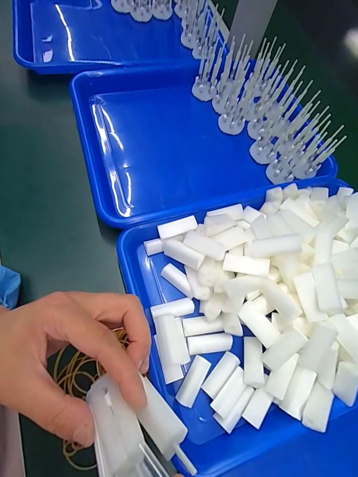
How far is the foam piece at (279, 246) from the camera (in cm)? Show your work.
Edges: (251, 250), (302, 243)
Real size ≈ 5.1 cm
Size in pixels = sqrt((302 - 251)^2 + (250 - 243)^2) = 51 px
Focal length ≈ 260 px
Distance from the camera = focal length * real size / size in pixels = 260 * 5.1 / 51 = 26.0 cm
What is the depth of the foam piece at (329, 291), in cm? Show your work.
Edges: (322, 263), (332, 314)
Real size ≈ 4.9 cm
Size in pixels = sqrt((332 - 322)^2 + (314 - 263)^2) = 52 px
Distance from the camera = focal length * real size / size in pixels = 260 * 4.9 / 52 = 24.5 cm
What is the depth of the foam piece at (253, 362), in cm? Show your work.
Edges: (253, 337), (254, 387)
Real size ≈ 5.2 cm
Size in pixels = sqrt((254 - 253)^2 + (387 - 337)^2) = 50 px
Distance from the camera = focal length * real size / size in pixels = 260 * 5.2 / 50 = 27.0 cm
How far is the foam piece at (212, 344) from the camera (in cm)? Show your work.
Edges: (187, 346), (233, 340)
Real size ≈ 4.8 cm
Size in pixels = sqrt((233 - 187)^2 + (346 - 340)^2) = 46 px
Distance from the camera = focal length * real size / size in pixels = 260 * 4.8 / 46 = 27.1 cm
